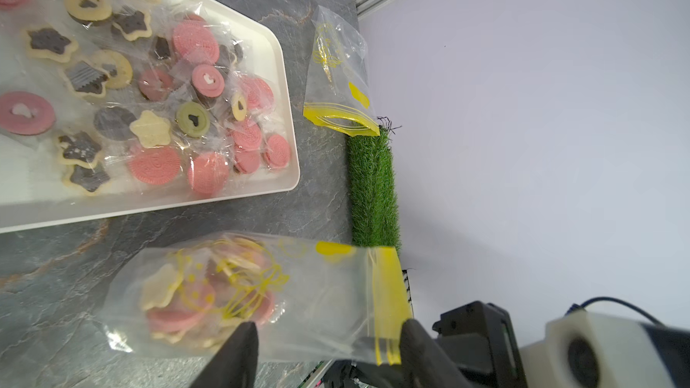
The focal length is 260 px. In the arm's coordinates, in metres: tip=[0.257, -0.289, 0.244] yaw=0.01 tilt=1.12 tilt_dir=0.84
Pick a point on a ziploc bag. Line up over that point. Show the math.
Ziploc bag: pixel (337, 108)
Where the gripper would land: (119, 295)
Offset right in the image ≈ 0.260 m
Offset up in the image ≈ 0.269 m
Image right, in the arm's axes = (cos(yaw), sin(yaw)) = (cos(0.01), sin(0.01)) = (1.000, 0.010)
Image up, in the arm's axes = (-sin(yaw), cos(yaw)) = (-0.010, 1.000)
Move = offset right × image right + offset up × image up = 0.260 × (1.000, 0.010) + 0.269 × (-0.010, 1.000) = (0.257, 0.272) m
Goal = tip + move = (0.257, -0.289) + (0.257, 0.272) = (0.514, -0.017) m
Distance to move = √(0.257² + 0.272²) = 0.374 m
Already lined up (within 0.02 m)? 0.374 ≥ 0.02, so no
